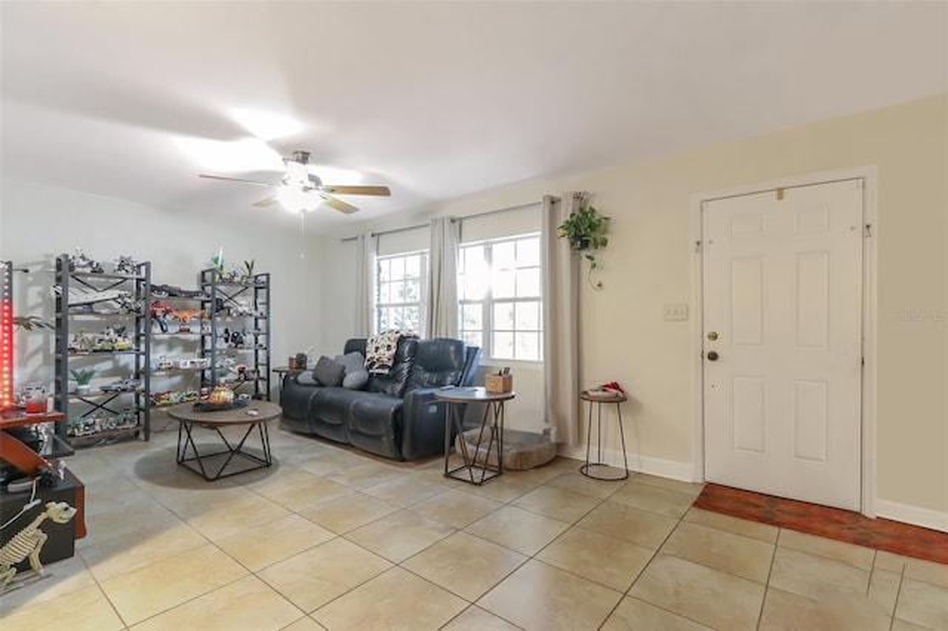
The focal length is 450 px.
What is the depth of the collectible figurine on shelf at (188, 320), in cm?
488.3
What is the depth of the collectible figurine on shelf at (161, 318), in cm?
474.6
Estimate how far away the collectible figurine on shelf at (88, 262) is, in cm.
414.8
